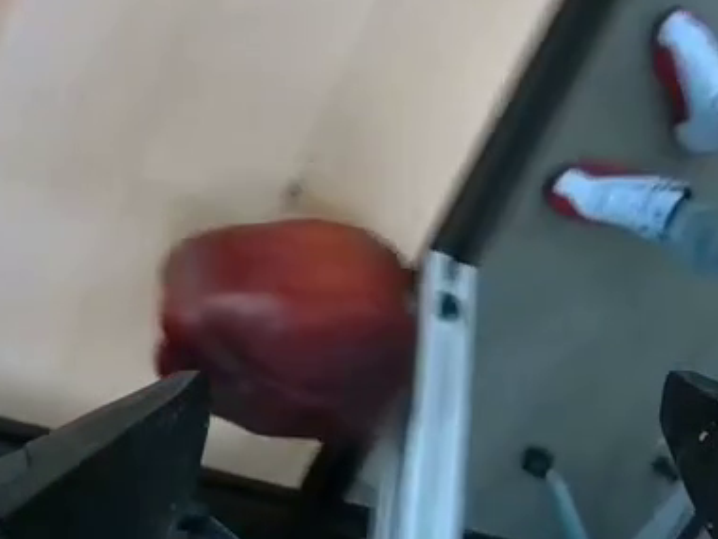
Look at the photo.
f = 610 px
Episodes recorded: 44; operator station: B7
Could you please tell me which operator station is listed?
Station B7

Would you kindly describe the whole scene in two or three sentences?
A glossy red, rounded object resembling a pepper sits on a light wood-coloured surface near a dark edge and a silvery metal bar. Beyond the edge is a grey floor, where someone's feet in red and white footwear can be seen. Dark gripper fingers show at the lower left and right, and the picture is somewhat blurred.

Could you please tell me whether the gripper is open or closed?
It is open.

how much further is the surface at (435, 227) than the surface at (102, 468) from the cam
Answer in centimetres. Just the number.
14.9

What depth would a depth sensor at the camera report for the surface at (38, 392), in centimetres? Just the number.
20.7

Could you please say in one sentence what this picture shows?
A blurry view from a gripper's camera shows a shiny, dark red object that looks like a bell pepper on a pale wooden surface.

